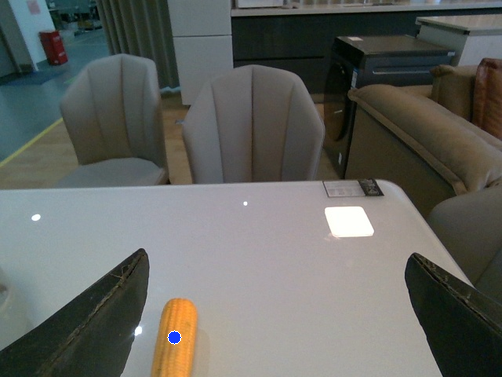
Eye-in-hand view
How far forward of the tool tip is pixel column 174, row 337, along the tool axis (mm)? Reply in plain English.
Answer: In the pointing direction, the distance still to close between the jaws and pixel column 174, row 337 is 167 mm.
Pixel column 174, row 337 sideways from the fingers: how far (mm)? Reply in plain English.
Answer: Taken left-right from the claw, pixel column 174, row 337 is located 104 mm to the left.
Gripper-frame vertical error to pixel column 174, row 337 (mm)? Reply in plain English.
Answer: To line the gripper up with pixel column 174, row 337 in its own frame, it must move 279 mm down.
